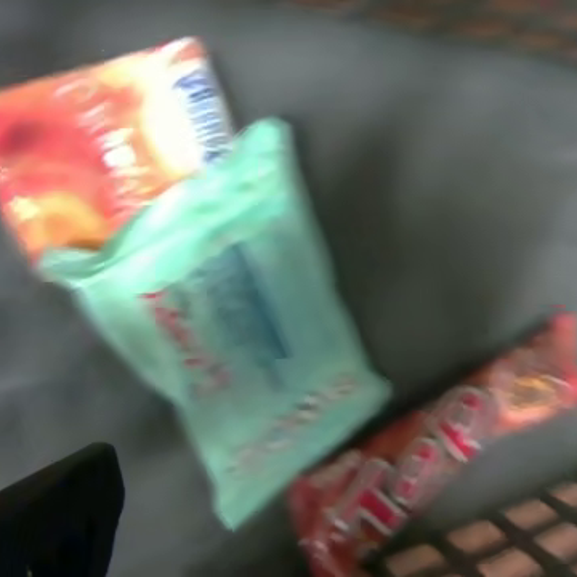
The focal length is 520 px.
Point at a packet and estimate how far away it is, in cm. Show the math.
Location: (77, 141)
Edge pixels: (70, 72), (114, 232)
Size in the image = sqrt((114 - 70)^2 + (232 - 72)^2) = 166 px
Physical size ≈ 4.7 cm
Depth = focal length * physical size / size in the image = 520 * 4.7 / 166 = 14.7 cm
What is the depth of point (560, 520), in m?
0.266
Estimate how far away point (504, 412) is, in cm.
25.8
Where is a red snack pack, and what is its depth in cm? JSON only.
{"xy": [355, 499], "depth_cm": 21.7}
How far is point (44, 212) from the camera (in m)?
0.149
